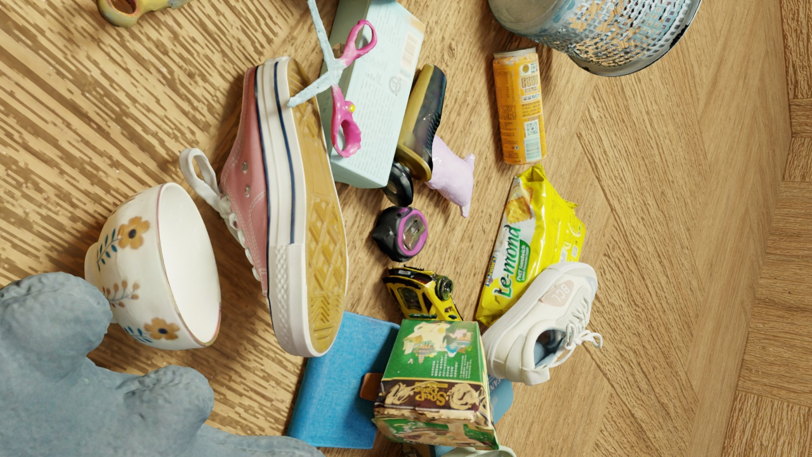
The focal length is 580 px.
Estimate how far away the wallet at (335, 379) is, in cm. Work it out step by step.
Edge pixels: (360, 314), (327, 447)
True span ≈ 13.7 cm
Span in pixels = sqrt((360 - 327)^2 + (447 - 314)^2) = 137 px
Distance from the camera = focal length * true span / span in pixels = 580 * 13.7 / 137 = 58.0 cm
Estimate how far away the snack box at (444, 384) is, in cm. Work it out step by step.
Edge pixels: (436, 321), (436, 445)
True span ≈ 12.6 cm
Span in pixels = 445 - 321 = 124 px
Distance from the camera = focal length * true span / span in pixels = 580 * 12.6 / 124 = 58.9 cm
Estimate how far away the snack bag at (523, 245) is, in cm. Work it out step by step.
Edge pixels: (535, 164), (489, 325)
True span ≈ 23.9 cm
Span in pixels = sqrt((535 - 489)^2 + (325 - 164)^2) = 167 px
Distance from the camera = focal length * true span / span in pixels = 580 * 23.9 / 167 = 83.0 cm
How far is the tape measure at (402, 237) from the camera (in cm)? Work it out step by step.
Edge pixels: (371, 234), (427, 234)
True span ≈ 6.0 cm
Span in pixels = 427 - 371 = 56 px
Distance from the camera = focal length * true span / span in pixels = 580 * 6.0 / 56 = 62.1 cm
